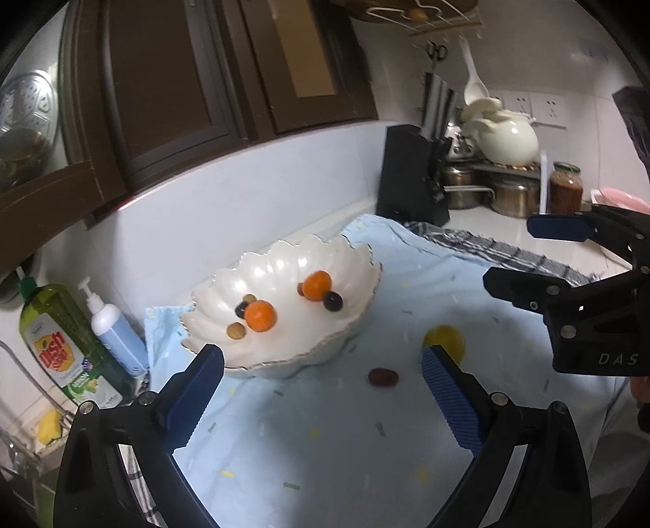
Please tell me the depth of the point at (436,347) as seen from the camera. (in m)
Around 0.103 m
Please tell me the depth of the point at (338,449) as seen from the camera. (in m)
Around 0.189 m
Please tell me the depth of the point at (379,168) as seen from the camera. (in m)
Around 0.612 m
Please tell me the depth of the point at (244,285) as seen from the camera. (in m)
Around 0.422 m
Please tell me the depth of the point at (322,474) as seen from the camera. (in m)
Around 0.169 m
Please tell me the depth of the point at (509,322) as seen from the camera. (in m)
Around 0.245 m
